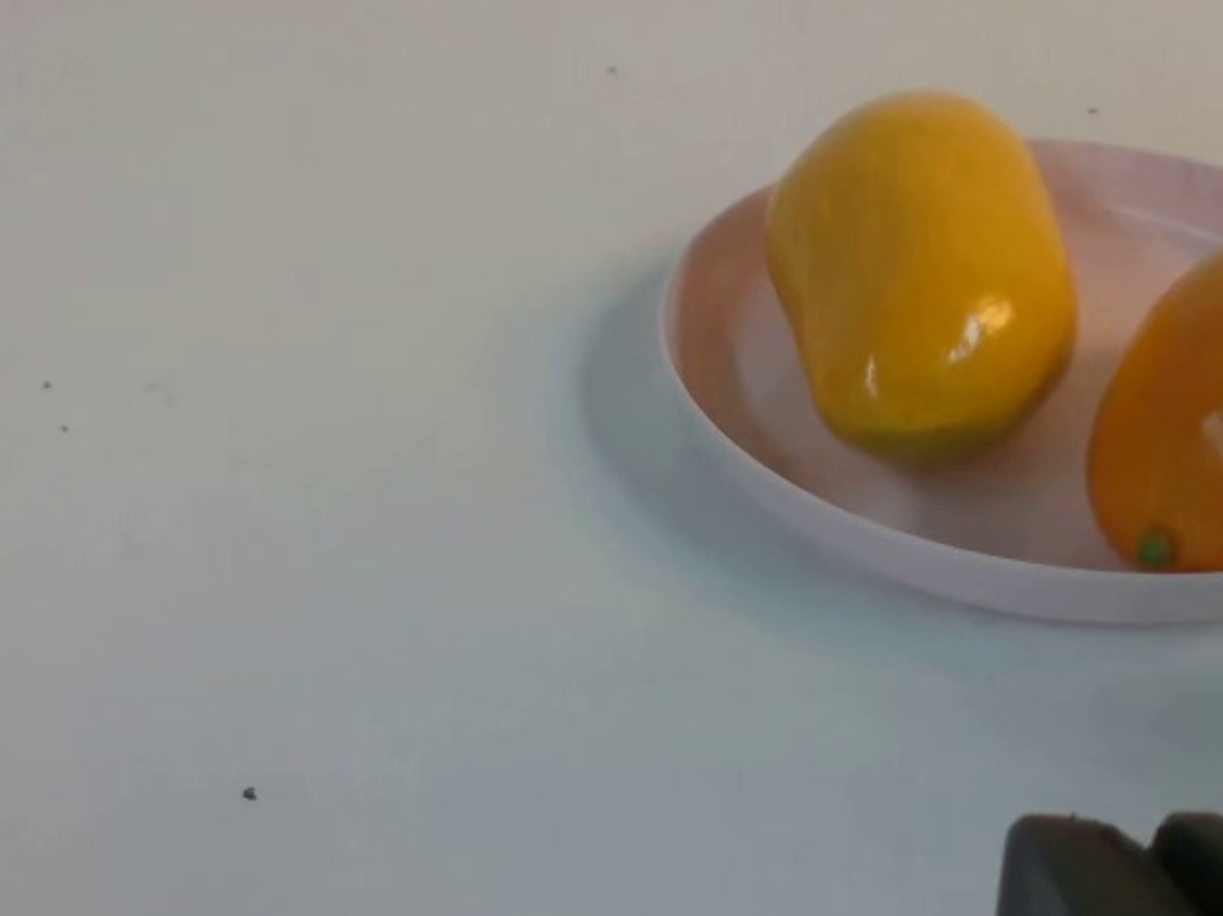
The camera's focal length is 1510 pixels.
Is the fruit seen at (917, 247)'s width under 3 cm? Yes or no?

No.

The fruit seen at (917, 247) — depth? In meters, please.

Somewhere near 0.303 m.

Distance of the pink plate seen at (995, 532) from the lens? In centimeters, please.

Depth: 32.2 cm.

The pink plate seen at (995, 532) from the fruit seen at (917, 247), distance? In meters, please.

Somewhere around 0.062 m.

